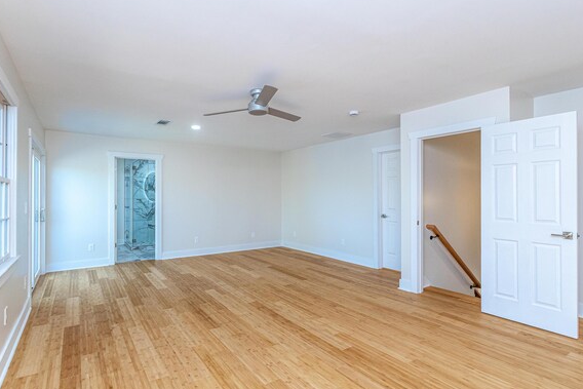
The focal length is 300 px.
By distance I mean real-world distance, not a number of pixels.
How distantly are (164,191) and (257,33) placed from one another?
489 cm

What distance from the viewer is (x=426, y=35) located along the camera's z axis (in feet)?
7.39

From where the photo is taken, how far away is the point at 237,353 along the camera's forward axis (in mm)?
2496

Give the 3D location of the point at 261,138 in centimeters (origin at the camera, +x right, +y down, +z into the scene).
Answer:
(-60, -109, 595)

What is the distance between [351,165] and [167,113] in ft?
11.5

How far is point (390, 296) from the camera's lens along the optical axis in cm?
397

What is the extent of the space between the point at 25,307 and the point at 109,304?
2.60 ft

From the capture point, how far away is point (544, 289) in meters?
2.96

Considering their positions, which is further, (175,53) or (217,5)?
(175,53)

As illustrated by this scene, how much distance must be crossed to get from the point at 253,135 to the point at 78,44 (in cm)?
351

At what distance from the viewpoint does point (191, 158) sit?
21.9ft

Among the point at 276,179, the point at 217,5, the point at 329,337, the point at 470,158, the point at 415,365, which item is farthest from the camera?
the point at 276,179

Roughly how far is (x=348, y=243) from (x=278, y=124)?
283 centimetres

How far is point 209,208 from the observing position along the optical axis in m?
6.92

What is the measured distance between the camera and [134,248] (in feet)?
25.2

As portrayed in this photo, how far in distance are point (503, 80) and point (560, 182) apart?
1.12 meters

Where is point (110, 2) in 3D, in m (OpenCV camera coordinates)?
(-1.09, -1.15, 1.86)

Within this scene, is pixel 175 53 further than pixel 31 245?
No

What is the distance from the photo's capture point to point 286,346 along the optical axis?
8.59 ft

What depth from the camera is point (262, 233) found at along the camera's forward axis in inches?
302

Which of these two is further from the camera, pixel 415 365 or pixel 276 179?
pixel 276 179

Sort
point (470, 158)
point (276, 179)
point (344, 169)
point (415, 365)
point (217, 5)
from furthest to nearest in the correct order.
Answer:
1. point (276, 179)
2. point (344, 169)
3. point (470, 158)
4. point (415, 365)
5. point (217, 5)

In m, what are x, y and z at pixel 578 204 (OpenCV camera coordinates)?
(3.15, 0.12, 3.39)
